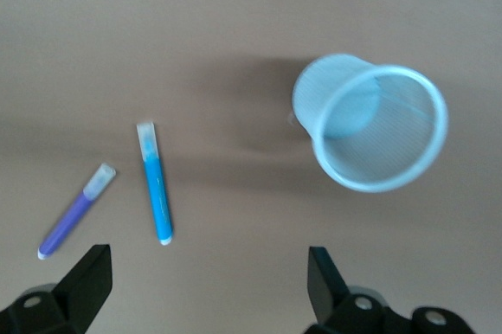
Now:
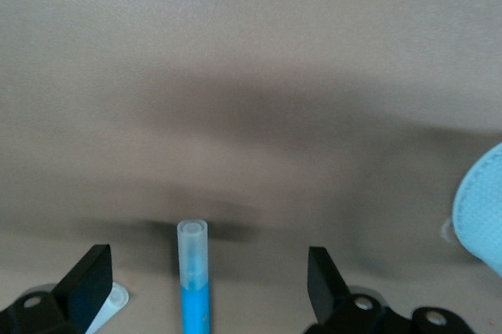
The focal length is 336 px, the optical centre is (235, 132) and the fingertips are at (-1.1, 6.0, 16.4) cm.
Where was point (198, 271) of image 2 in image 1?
[151, 150]
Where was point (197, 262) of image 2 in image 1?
[150, 145]
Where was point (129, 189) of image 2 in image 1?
[108, 106]
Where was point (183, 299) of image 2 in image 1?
[145, 169]
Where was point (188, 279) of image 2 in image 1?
[146, 156]
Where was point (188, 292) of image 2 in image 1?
[147, 164]
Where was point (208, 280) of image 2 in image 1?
[159, 158]
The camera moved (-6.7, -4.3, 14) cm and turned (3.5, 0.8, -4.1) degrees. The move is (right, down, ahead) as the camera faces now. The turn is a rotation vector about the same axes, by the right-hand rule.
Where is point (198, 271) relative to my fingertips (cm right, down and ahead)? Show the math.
Match in image 1: (151, 150)
Lens distortion: small
With the camera's turn undone = (151, 150) rotated by (-3.5, -0.8, 4.1) degrees = (144, 164)
Disparity in y = 164 - 271 = -107 px
Pixels from centre = 164 - 132 = 32 px
Depth = (focal length * move down - pixels from centre * move ahead) / disparity = (336 * (-4.3) - 32 * 14) / (-107) = (-1444.8 - 448) / (-107) = -1892.8 / (-107) = 17.7 cm
Right of the camera = (x - centre x) * depth / focal length = (198 - 235) * 17.7 / 336 = -1.9 cm
Down from the camera = (y - centre y) * depth / focal length = (271 - 132) * 17.7 / 336 = 7.3 cm
Offset = (right, down, depth) - fingertips = (-1.9, 7.3, 17.7) - (-1.1, 6.0, 16.4) = (-0.8, 1.3, 1.3) cm
Would the fingertips close on that exact spot? maybe
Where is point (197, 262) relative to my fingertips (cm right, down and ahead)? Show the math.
Match in image 1: (150, 145)
Lens distortion: small
With the camera's turn undone = (150, 145) rotated by (-3.5, -0.8, 4.1) degrees = (143, 159)
Disparity in y = 159 - 262 = -103 px
Pixels from centre = 159 - 132 = 27 px
Depth = (focal length * move down - pixels from centre * move ahead) / disparity = (336 * (-4.3) - 27 * 14) / (-103) = (-1444.8 - 378) / (-103) = -1822.8 / (-103) = 17.7 cm
Right of the camera = (x - centre x) * depth / focal length = (197 - 235) * 17.7 / 336 = -2.0 cm
Down from the camera = (y - centre y) * depth / focal length = (262 - 132) * 17.7 / 336 = 6.8 cm
Offset = (right, down, depth) - fingertips = (-2.0, 6.8, 17.7) - (-1.1, 6.0, 16.4) = (-0.9, 0.8, 1.3) cm
Would the fingertips close on that exact spot? maybe
